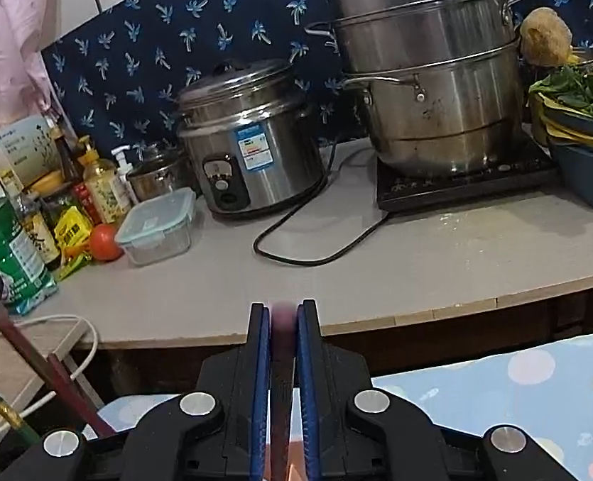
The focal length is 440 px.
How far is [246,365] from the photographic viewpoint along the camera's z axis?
0.302ft

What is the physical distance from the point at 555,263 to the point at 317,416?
1.576 feet

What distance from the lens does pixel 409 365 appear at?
536mm

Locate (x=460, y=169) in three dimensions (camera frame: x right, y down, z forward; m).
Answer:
(0.243, -0.101, 0.613)

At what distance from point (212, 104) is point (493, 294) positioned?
1.765 ft

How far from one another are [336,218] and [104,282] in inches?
17.37

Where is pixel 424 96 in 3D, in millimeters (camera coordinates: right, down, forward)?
(174, -192, 554)

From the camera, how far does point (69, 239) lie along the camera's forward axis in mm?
890

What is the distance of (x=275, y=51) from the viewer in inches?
36.17

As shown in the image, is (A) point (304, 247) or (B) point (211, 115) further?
(B) point (211, 115)

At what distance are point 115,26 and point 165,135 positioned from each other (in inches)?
12.68

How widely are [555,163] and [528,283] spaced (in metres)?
0.236

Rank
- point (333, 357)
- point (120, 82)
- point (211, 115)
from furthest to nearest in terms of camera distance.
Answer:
1. point (120, 82)
2. point (211, 115)
3. point (333, 357)

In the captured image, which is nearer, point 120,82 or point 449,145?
point 449,145

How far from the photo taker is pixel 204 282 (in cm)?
66.2

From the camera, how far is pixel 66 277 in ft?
2.735

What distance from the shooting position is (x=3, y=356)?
55.5cm

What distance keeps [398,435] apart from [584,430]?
13.55 inches

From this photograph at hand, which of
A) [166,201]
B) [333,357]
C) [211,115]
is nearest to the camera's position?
[333,357]

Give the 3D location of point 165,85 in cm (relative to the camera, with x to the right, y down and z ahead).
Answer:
(-32.8, -38.4, 101.6)

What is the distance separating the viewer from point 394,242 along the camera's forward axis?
1.994 feet

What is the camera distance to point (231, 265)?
683 millimetres

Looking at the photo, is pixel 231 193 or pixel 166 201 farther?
pixel 166 201
